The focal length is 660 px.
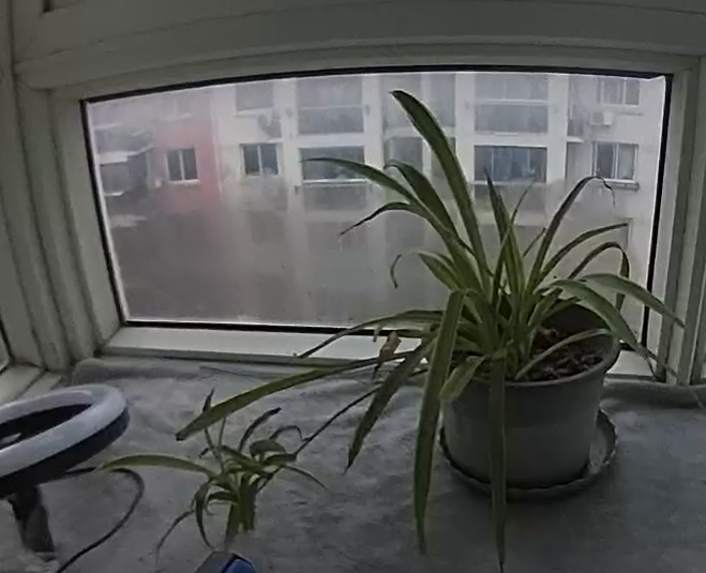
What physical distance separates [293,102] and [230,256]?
0.616ft

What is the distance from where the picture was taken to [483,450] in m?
0.47

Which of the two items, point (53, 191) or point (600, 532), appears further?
point (53, 191)

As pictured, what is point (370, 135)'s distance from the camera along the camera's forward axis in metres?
0.63

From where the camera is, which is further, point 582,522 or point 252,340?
point 252,340

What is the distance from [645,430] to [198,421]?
1.245 ft

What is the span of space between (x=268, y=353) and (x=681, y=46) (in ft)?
1.66

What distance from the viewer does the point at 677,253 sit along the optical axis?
0.54 meters

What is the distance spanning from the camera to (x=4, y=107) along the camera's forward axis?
64.6 centimetres

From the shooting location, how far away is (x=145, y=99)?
688 millimetres

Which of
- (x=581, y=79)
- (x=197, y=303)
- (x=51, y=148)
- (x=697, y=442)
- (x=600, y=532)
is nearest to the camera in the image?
(x=600, y=532)

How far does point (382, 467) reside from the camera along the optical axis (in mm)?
537

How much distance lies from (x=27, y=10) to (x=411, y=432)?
598 mm

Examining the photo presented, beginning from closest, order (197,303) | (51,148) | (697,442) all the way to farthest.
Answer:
(697,442)
(51,148)
(197,303)

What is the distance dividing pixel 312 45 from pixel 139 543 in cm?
43.2

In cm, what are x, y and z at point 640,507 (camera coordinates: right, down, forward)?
(21.5, 16.9, 44.8)

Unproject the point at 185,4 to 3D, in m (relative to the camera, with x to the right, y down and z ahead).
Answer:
(-0.166, -0.255, 0.557)

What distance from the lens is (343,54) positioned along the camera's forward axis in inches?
22.44

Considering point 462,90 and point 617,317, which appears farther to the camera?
point 462,90

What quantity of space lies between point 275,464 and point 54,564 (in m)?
0.22

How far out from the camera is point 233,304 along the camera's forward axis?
759 millimetres

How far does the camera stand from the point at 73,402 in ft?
1.99

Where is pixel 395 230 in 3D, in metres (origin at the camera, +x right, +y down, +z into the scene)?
(0.042, -0.056, 0.663)
